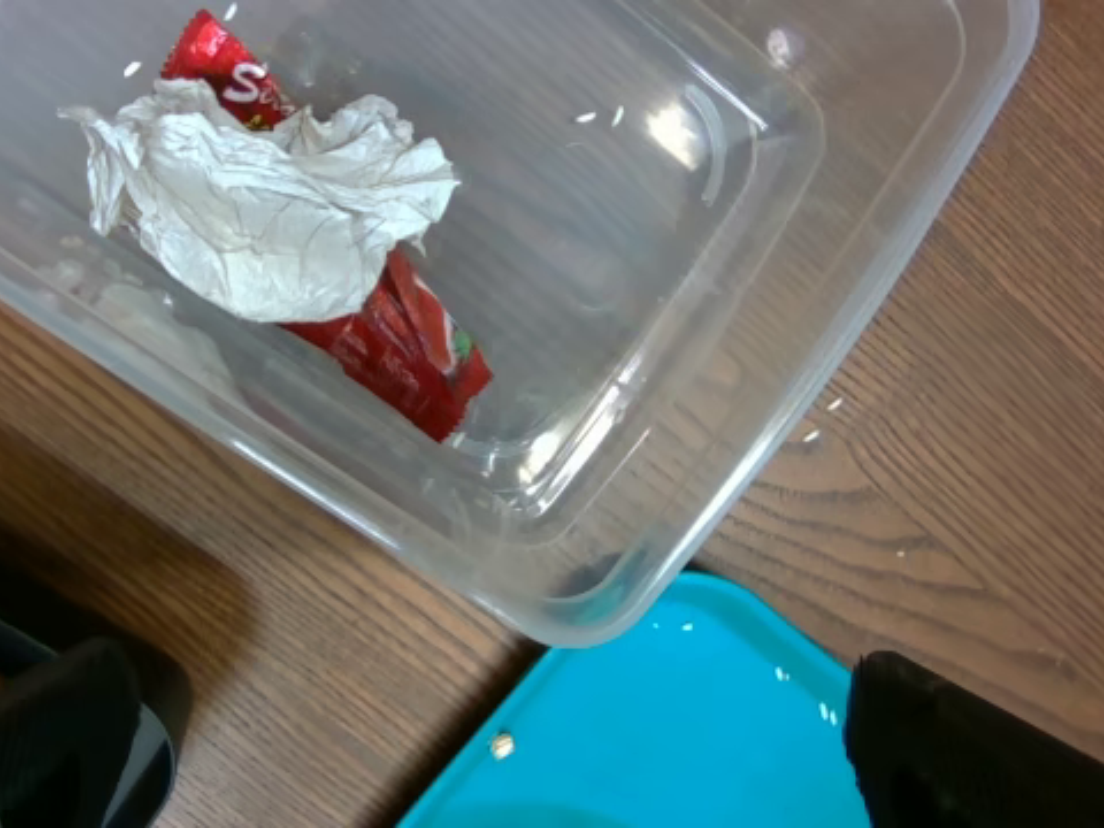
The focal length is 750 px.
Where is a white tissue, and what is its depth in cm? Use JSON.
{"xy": [279, 210], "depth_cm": 19.9}
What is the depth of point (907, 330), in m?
0.28
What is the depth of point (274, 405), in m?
0.25
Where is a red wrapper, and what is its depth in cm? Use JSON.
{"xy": [403, 348], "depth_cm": 22.7}
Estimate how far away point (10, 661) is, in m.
0.24
